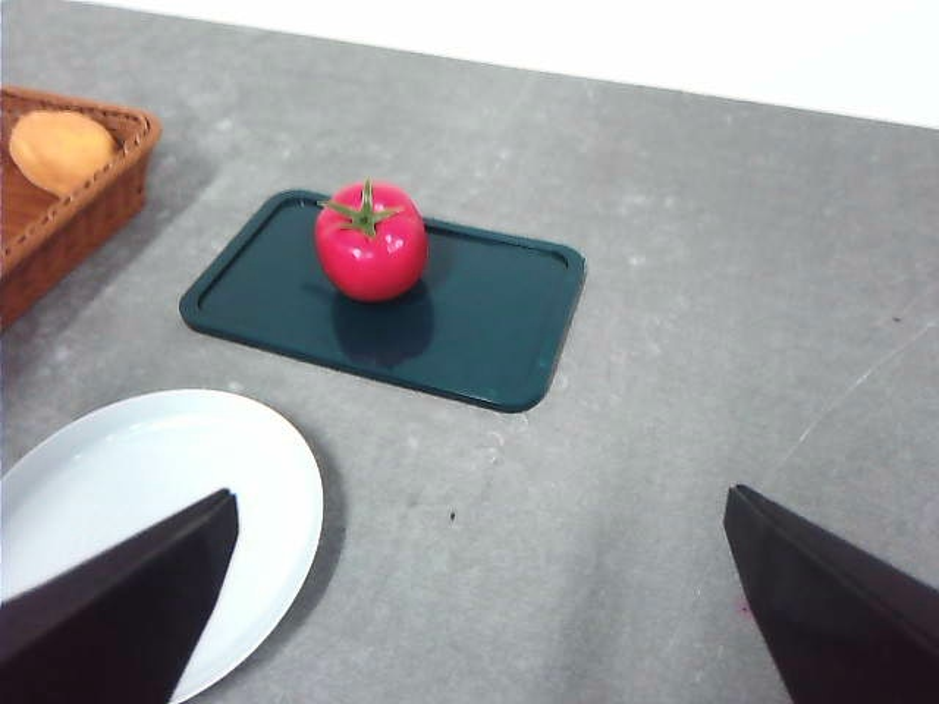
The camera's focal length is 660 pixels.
Could you work out how far sideways the hand has to go to line up with the plate @ (x=132, y=462) in m? Positive means right.
-0.202
How much farther forward along the approach axis is the basket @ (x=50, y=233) than the fingertips in m?
0.337
Robot, how far forward along the tool axis is the tomato from your fingertips in m?
0.327
For this frame, decide whether the end effector is aligned with the dark tray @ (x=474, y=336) to within 0.04 metres. Answer yes or no.
no
Forward distance along the gripper's pointing direction, fingertips to the dark tray in m?
0.320
